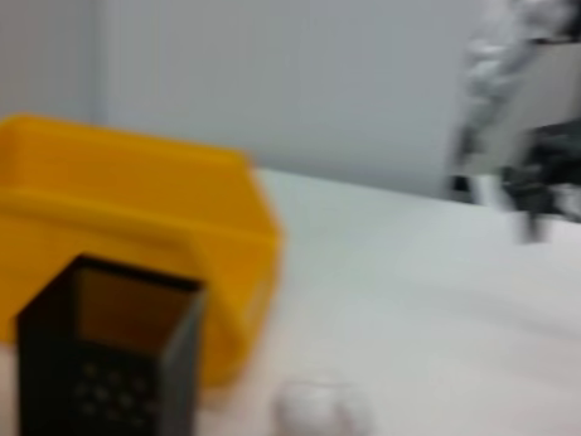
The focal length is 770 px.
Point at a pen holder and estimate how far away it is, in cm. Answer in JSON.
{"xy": [76, 359], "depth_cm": 34.1}
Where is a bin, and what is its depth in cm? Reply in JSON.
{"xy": [47, 214], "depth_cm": 45.4}
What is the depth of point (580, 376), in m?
0.53
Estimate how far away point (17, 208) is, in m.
0.46
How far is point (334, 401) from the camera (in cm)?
42.0
